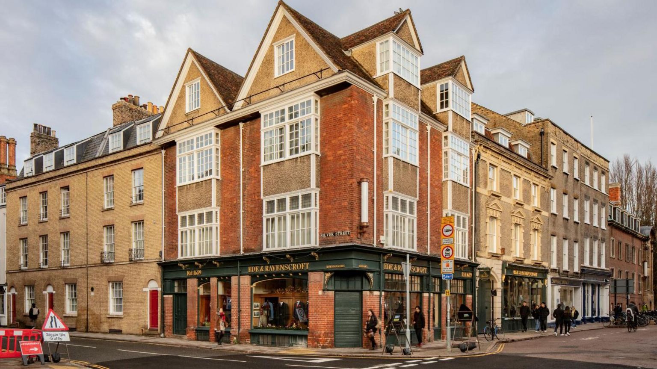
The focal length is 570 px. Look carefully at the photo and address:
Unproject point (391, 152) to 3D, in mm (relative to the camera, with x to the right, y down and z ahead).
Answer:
(2534, -1297, 22906)

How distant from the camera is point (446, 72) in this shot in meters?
28.0

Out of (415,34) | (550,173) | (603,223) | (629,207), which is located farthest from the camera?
(629,207)

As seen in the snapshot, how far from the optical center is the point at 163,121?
1166 inches

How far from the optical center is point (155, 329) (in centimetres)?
2834

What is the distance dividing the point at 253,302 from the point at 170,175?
8.78 m

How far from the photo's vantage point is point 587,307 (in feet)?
141

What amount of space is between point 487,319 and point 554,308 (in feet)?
31.1

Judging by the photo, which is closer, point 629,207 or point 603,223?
point 603,223

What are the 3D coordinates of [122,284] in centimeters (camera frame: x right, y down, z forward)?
(-1103, 540, 3041)

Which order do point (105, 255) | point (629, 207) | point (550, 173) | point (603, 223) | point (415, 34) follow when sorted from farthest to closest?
point (629, 207)
point (603, 223)
point (550, 173)
point (105, 255)
point (415, 34)

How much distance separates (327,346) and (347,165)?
22.1 feet

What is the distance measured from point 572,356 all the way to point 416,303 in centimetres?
749

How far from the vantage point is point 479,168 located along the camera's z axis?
30.0m

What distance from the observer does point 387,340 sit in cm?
2172

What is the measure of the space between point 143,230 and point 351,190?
14070 millimetres

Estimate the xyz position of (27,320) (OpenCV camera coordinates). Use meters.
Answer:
(-19.05, 8.63, 35.81)

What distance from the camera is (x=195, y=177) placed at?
27.4m

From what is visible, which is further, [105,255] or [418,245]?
[105,255]

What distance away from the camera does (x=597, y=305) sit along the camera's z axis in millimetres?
44625

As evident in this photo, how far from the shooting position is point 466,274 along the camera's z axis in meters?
28.1

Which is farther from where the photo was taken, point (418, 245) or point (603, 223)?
point (603, 223)

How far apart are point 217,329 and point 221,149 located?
26.8 feet
